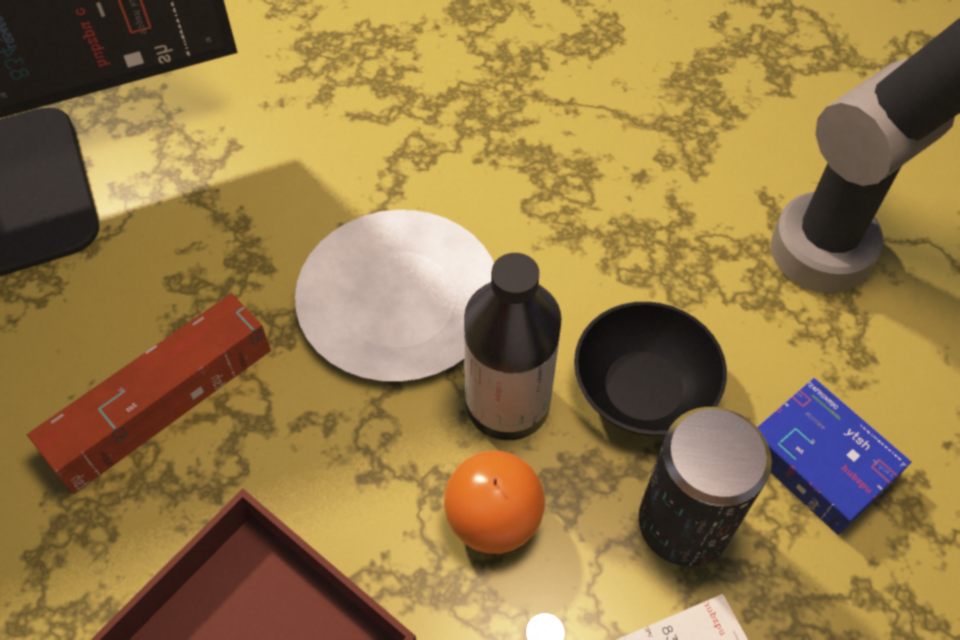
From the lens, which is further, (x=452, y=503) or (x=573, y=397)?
(x=573, y=397)

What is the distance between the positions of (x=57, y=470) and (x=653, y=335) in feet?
1.464

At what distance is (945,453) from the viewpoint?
75.3cm

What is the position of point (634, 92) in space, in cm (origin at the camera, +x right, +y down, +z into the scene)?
(14.4, -21.2, 94.6)

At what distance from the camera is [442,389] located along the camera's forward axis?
780 mm

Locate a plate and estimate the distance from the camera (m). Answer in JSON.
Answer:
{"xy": [391, 294], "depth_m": 0.821}

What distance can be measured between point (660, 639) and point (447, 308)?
0.303 meters

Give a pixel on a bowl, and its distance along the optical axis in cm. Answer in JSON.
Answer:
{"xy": [648, 366], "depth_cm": 78.7}

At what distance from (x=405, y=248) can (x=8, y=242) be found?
0.328m

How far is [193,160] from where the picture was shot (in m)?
0.900

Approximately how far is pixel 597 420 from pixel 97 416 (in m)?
0.364

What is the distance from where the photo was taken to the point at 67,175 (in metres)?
0.878

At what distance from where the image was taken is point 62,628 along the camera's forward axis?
26.91 inches

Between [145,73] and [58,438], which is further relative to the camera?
[145,73]

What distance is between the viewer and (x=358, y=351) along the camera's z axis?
2.578 ft

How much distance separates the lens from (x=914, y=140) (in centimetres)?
68.7

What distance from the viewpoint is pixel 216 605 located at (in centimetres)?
68.9

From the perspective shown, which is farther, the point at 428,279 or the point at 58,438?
the point at 428,279

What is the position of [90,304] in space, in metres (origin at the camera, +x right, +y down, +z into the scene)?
(-0.315, -0.013, 0.820)
